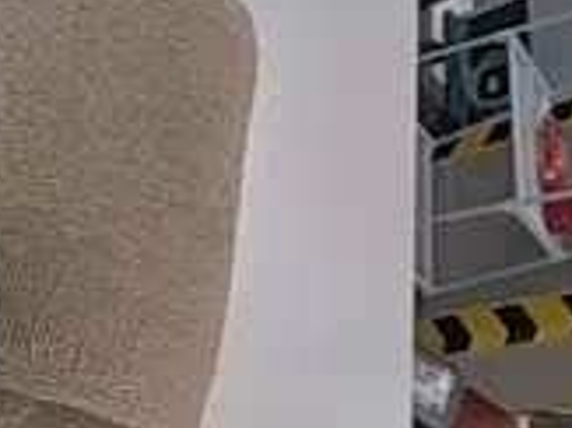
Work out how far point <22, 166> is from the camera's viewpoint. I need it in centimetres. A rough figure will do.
approximately 24 cm
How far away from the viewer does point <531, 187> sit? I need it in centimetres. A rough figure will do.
approximately 190 cm
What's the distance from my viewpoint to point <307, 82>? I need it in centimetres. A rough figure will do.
approximately 43 cm
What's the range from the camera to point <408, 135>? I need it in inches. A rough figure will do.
approximately 20 in
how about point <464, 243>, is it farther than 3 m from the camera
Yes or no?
no
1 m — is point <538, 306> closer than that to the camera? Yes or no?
no
